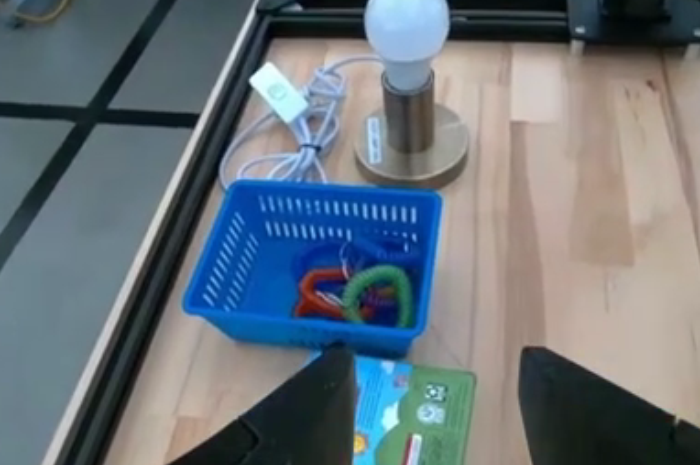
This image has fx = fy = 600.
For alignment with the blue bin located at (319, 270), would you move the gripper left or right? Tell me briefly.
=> Left, as far as I can tell.
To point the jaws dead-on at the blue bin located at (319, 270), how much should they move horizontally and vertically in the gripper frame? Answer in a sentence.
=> The gripper should go 5.8 cm left and 8.1 cm down.
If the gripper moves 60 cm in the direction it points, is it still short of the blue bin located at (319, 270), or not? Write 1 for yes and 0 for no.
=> 0
